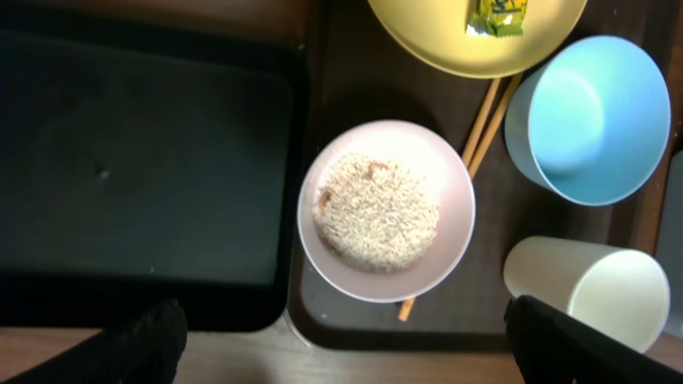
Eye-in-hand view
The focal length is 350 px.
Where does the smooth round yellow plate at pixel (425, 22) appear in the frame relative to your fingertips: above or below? above
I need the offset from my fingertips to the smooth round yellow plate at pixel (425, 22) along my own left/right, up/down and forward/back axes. 6.1 cm right, then 7.3 cm up, then 21.7 cm forward
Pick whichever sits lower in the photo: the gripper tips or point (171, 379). point (171, 379)
